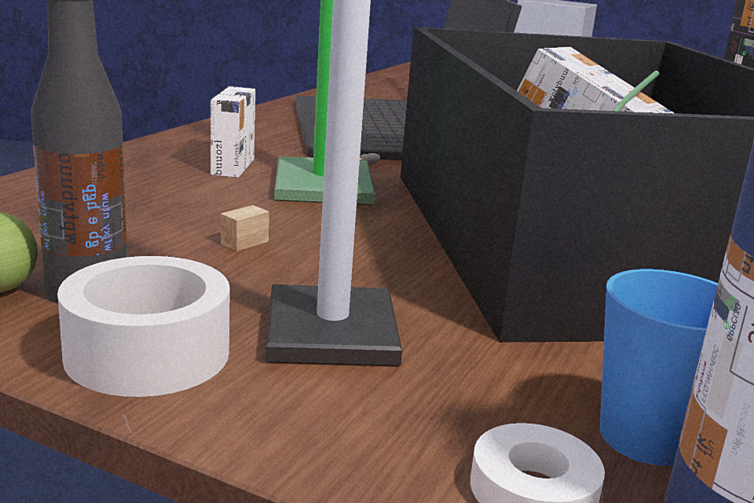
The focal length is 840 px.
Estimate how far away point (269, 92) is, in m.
4.144
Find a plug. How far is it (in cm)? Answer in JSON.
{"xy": [370, 158], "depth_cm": 100.7}
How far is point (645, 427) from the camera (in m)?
0.473
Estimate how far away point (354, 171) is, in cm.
55.2
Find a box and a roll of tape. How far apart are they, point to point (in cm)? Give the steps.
Box: pixel (232, 131), depth ≈ 90.6 cm
Roll of tape: pixel (144, 339), depth ≈ 49.5 cm
Difference in the image plane ≈ 18.2 cm
Depth difference = 90.6 - 49.5 = 41.1 cm
Total distance = √(difference in the image plane² + depth difference²) = √(18.2² + 41.1²) = 44.9 cm
